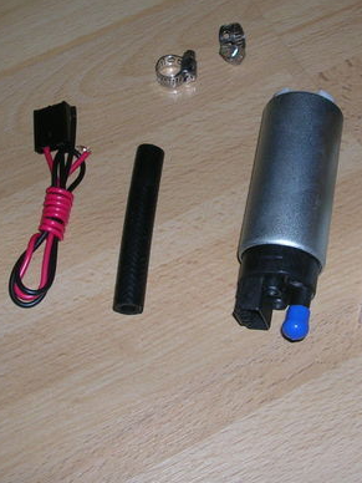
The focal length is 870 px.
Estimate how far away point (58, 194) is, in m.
0.410
